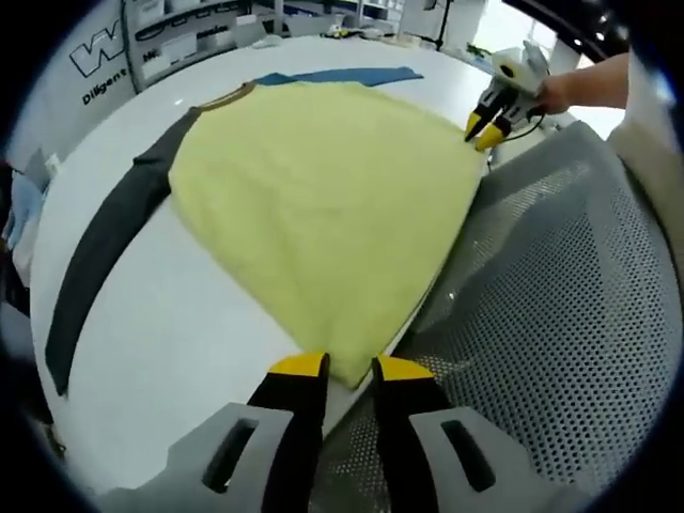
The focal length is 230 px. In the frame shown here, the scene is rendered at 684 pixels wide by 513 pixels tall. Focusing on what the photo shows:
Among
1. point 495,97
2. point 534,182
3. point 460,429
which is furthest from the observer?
point 495,97

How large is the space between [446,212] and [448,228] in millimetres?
19

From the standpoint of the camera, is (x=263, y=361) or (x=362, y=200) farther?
(x=362, y=200)

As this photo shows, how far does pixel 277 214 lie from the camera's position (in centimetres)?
17.4

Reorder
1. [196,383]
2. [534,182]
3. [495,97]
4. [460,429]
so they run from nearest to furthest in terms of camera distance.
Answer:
[460,429], [196,383], [534,182], [495,97]

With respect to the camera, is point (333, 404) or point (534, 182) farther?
point (534, 182)

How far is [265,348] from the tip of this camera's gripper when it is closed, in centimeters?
4.8

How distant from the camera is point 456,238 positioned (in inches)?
7.47

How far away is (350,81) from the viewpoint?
0.35m

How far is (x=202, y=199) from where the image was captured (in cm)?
17.4

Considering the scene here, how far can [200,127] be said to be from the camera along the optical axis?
0.774ft

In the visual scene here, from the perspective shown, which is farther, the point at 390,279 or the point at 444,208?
the point at 444,208

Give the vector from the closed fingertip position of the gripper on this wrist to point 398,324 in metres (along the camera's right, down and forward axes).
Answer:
(0.037, -0.005, 0.019)

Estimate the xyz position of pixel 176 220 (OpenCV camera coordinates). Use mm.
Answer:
(-154, -32, 163)

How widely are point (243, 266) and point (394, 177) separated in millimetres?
159

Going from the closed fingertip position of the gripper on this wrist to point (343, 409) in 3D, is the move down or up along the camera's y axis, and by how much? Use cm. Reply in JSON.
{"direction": "down", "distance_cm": 4.2}

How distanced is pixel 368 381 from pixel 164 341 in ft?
0.48

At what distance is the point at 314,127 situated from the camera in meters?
0.24

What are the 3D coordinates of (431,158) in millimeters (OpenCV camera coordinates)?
(100, -114, 236)

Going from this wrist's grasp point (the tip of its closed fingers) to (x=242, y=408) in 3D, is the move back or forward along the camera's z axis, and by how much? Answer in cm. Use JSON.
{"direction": "back", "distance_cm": 6.5}

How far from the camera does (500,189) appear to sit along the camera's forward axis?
207 mm

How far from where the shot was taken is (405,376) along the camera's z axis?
0.09 metres

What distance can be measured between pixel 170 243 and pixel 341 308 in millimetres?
155

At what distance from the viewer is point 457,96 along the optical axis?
40.7 cm

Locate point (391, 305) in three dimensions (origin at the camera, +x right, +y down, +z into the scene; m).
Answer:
(0.031, 0.033, 0.149)

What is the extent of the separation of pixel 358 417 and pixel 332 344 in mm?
50

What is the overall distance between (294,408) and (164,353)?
120 mm
